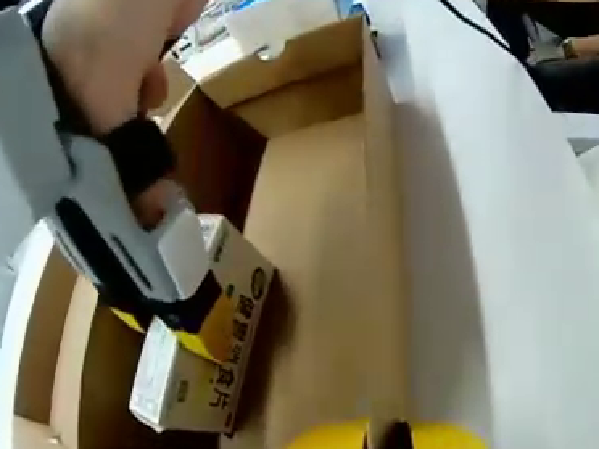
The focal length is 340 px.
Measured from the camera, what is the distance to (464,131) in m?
0.228

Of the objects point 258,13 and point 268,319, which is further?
point 258,13

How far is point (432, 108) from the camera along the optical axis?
25.7 centimetres

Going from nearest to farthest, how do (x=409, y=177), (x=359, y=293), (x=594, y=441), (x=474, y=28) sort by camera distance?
1. (x=594, y=441)
2. (x=359, y=293)
3. (x=409, y=177)
4. (x=474, y=28)

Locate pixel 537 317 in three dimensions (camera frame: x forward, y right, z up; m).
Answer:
(0.137, 0.120, -0.046)

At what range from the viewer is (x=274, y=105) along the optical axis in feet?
0.941

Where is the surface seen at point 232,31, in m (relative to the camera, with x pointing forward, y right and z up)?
(0.268, -0.070, 0.174)

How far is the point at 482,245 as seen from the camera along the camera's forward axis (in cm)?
17.4

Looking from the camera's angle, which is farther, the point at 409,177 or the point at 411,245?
the point at 409,177

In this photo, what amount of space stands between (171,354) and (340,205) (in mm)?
147

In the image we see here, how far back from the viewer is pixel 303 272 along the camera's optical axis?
0.218m

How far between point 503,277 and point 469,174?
0.258 ft

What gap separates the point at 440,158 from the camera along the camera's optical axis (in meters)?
0.223

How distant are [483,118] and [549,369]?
0.191 metres

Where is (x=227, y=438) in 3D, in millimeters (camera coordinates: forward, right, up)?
(178, -52, -129)

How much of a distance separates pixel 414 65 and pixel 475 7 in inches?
7.11

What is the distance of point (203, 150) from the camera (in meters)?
0.271

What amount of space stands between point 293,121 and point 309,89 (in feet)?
0.126

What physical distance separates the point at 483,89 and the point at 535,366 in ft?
0.753

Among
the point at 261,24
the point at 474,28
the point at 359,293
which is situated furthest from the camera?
the point at 474,28

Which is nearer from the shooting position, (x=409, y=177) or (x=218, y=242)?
(x=218, y=242)

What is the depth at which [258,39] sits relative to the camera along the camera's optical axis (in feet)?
0.896

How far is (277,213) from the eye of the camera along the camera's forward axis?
0.260 m
